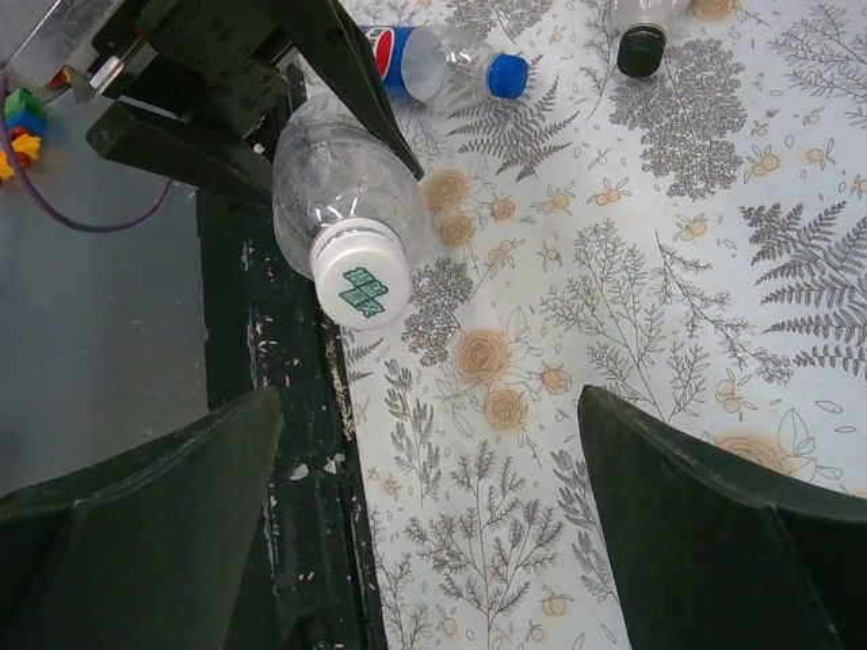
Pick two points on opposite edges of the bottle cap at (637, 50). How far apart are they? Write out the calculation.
Real size: about 2.9 cm
Opposite edges: (619, 47), (661, 55)
Size in the image = sqrt((661 - 619)^2 + (55 - 47)^2) = 43 px
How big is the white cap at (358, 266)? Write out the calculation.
Real size: about 3.6 cm
Opposite edges: (347, 220), (374, 328)
Size in the image = sqrt((374 - 347)^2 + (328 - 220)^2) = 111 px
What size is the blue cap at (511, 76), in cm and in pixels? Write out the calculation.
Real size: about 3.0 cm
Opposite edges: (488, 76), (527, 76)
Size in the image = 527 - 488 = 39 px
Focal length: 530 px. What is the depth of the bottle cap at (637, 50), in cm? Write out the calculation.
Depth = focal length * real size / size in the image = 530 * 2.9 / 43 = 35.7 cm
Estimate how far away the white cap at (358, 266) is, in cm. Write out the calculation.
Depth = focal length * real size / size in the image = 530 * 3.6 / 111 = 17.2 cm
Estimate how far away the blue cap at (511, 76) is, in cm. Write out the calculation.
Depth = focal length * real size / size in the image = 530 * 3.0 / 39 = 40.8 cm
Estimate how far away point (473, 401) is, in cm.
36.6
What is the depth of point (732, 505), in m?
0.072
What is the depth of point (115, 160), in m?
0.198
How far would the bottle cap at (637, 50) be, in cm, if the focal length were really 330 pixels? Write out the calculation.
Depth = focal length * real size / size in the image = 330 * 2.9 / 43 = 22.3 cm
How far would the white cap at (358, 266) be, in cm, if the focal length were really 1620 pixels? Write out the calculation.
Depth = focal length * real size / size in the image = 1620 * 3.6 / 111 = 52.5 cm
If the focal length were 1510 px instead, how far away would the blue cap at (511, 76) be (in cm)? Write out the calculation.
Depth = focal length * real size / size in the image = 1510 * 3.0 / 39 = 116.2 cm
